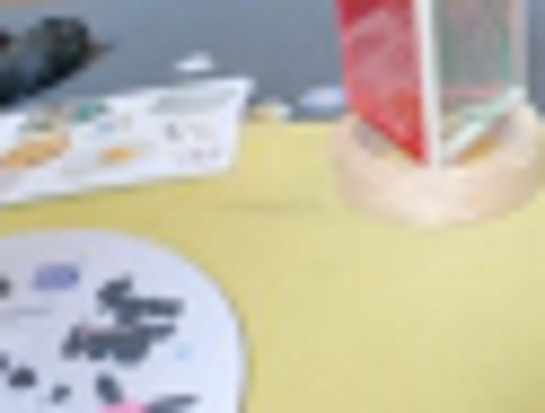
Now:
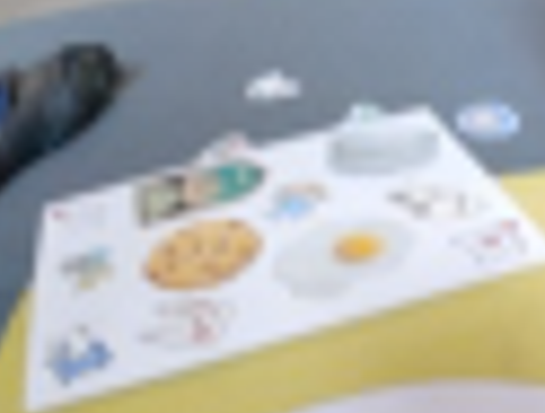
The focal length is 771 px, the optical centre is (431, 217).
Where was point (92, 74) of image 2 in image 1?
[65, 43]
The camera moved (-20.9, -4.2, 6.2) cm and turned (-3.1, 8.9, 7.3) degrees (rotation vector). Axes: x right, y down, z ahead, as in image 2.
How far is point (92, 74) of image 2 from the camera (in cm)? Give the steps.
Same point in image 1: (65, 43)
Lens distortion: too large to triangulate
Estimated depth ≈ 51.2 cm
